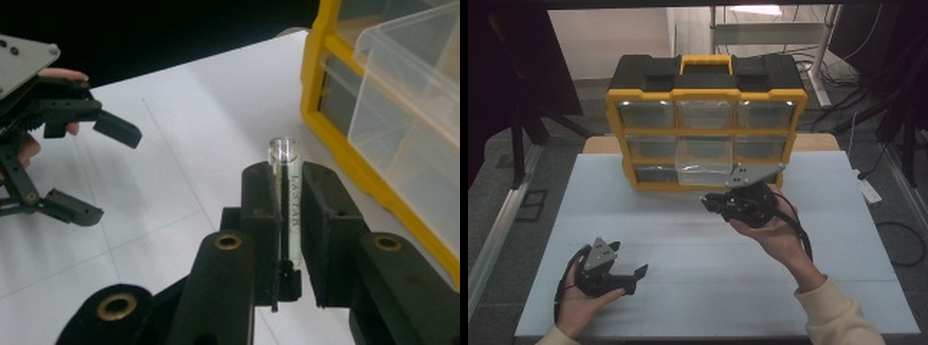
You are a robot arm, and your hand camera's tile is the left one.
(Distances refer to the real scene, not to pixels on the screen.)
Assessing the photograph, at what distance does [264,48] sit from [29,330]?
457 mm

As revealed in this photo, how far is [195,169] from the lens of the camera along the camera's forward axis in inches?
14.39

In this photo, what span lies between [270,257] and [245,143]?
31.6cm

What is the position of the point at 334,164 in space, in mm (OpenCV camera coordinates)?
(118, -9, 362)

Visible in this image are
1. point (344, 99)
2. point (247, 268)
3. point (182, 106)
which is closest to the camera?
point (247, 268)

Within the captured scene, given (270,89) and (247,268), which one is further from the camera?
(270,89)

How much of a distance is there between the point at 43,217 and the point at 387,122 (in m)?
0.317

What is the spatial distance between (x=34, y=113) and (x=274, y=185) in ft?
0.842

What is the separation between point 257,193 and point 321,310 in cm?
22.1

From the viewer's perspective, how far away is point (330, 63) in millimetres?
319

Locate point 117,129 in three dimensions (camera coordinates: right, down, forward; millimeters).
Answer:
(-100, -38, 306)

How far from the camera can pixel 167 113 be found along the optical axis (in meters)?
0.425

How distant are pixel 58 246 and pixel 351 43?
12.77 inches

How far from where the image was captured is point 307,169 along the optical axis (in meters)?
0.096

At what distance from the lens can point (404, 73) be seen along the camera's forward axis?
0.146 meters

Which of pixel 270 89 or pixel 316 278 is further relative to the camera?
pixel 270 89

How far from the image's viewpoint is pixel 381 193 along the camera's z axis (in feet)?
1.005

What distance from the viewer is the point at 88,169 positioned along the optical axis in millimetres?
370

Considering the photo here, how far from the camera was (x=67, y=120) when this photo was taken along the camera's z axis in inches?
11.72

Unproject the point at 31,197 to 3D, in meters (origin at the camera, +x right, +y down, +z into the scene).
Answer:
(-0.141, 0.017, 0.246)

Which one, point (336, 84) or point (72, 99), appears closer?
point (72, 99)

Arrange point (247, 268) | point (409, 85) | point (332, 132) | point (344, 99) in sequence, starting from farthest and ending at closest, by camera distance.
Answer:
point (332, 132)
point (344, 99)
point (409, 85)
point (247, 268)

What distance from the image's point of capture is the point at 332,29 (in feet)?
0.996
